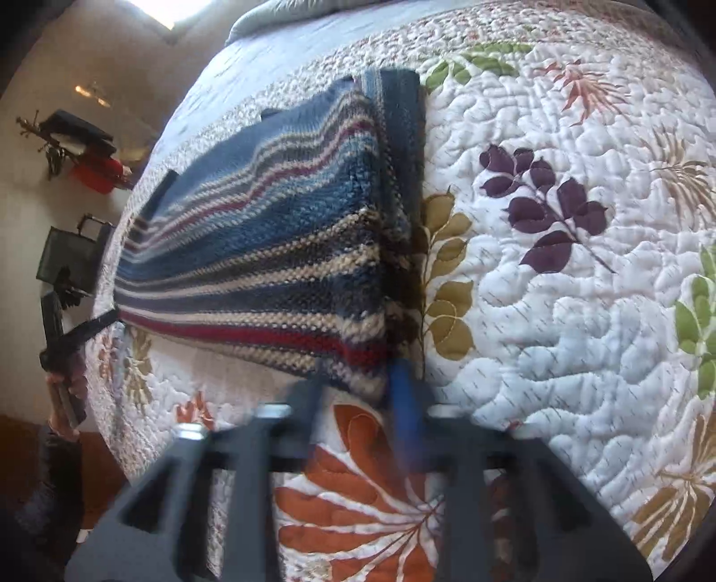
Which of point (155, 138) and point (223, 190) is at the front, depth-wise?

Point (223, 190) is in front.

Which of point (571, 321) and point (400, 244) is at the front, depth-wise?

Point (571, 321) is in front.

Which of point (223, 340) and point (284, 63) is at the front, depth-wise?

Point (223, 340) is in front.

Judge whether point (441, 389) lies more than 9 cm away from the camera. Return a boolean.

true

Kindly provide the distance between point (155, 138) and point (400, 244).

The distance is about 291.9 cm.

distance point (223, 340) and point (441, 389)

approx 15.4 cm

